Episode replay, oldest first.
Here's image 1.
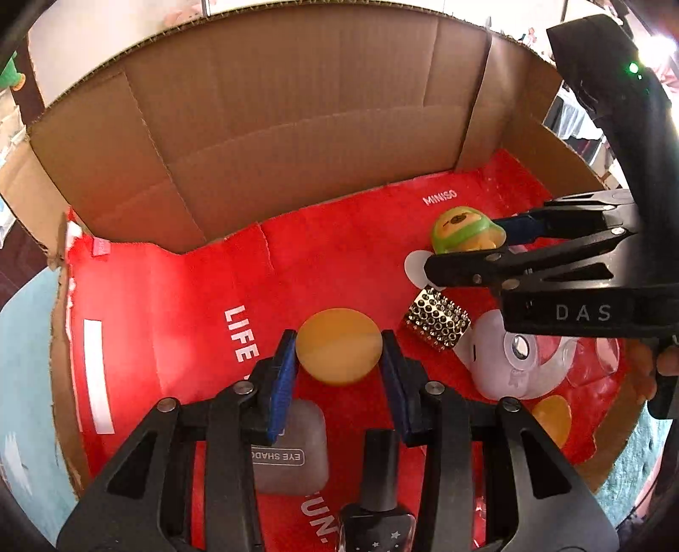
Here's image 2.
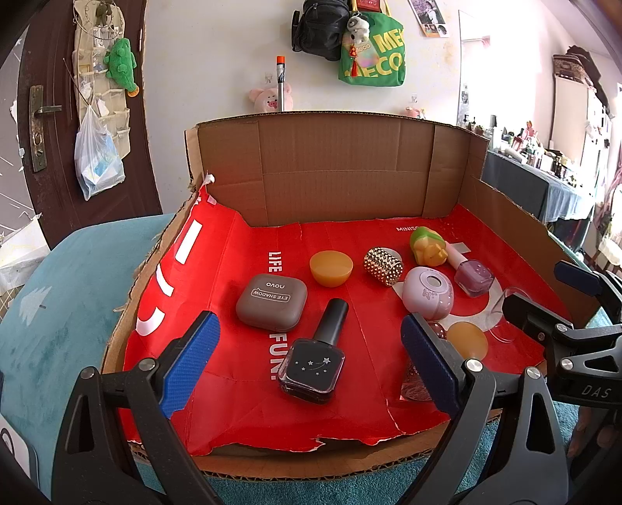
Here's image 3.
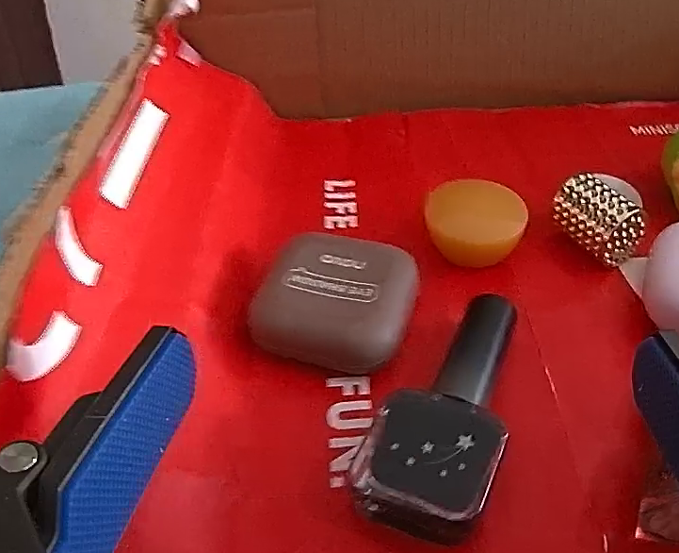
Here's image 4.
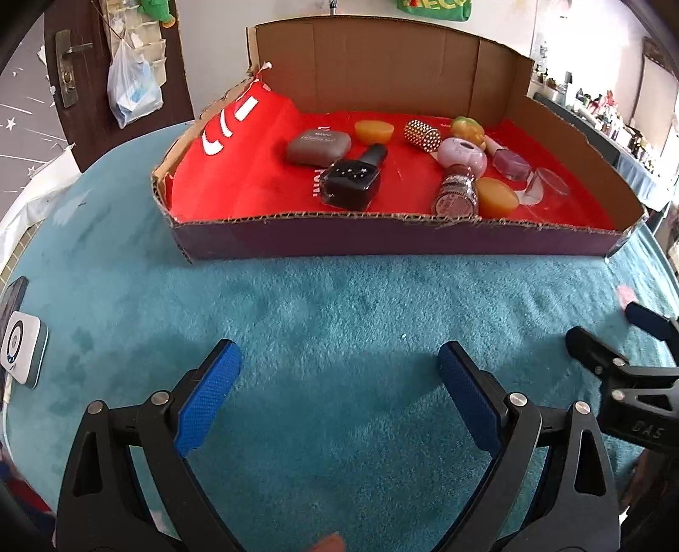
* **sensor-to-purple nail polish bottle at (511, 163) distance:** 7.8 inches.
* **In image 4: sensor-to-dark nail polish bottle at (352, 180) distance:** 6.1 inches.
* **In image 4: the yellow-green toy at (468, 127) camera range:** 8.5 inches.
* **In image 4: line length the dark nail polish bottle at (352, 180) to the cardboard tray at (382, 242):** 2.0 inches.
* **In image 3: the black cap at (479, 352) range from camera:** 6.4 inches.
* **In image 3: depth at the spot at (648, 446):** 5.8 inches.
